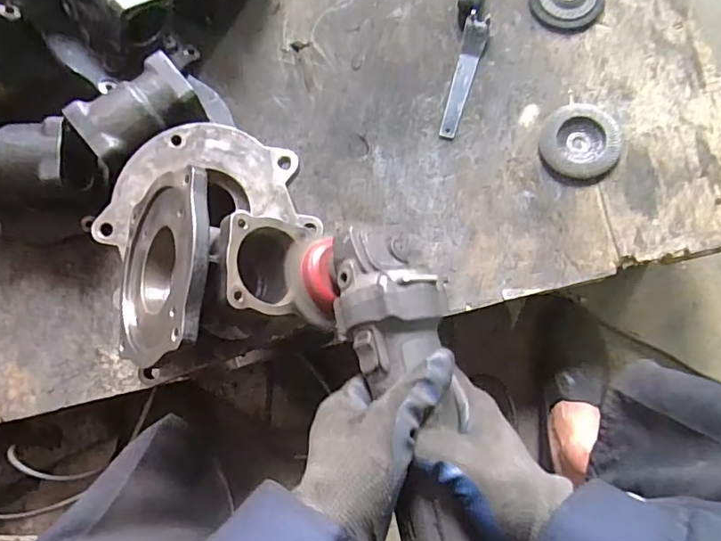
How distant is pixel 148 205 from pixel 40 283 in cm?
29.2

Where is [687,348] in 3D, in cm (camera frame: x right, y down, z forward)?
(48.8, 11.6, 76.2)

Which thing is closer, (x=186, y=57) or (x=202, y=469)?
(x=202, y=469)

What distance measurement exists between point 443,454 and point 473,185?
1.388ft

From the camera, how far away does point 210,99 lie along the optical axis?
686 millimetres

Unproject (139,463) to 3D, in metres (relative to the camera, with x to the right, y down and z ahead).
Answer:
(-0.204, 0.179, 0.487)

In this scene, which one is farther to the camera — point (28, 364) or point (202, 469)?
point (28, 364)

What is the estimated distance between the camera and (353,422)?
313 millimetres

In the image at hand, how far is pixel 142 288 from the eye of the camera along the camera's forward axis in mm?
461

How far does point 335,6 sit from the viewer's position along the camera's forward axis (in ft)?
2.349

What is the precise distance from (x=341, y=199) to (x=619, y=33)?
428mm

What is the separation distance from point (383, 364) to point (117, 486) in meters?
0.258

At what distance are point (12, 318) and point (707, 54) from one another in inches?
36.71

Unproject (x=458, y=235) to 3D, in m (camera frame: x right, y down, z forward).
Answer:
(0.122, -0.042, 0.648)

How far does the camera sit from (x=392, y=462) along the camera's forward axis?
0.296 meters

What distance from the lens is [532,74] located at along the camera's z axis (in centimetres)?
68.9

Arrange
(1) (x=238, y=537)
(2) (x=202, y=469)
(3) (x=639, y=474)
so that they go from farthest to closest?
(2) (x=202, y=469), (3) (x=639, y=474), (1) (x=238, y=537)

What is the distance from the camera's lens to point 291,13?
2.344 feet

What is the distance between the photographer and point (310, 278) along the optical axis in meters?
0.420

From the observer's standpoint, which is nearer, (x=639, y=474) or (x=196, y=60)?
(x=639, y=474)

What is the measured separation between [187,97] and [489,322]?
19.51 inches

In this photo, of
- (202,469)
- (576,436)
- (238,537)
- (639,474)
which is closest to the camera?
(238,537)

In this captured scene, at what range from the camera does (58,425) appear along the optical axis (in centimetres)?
73.7
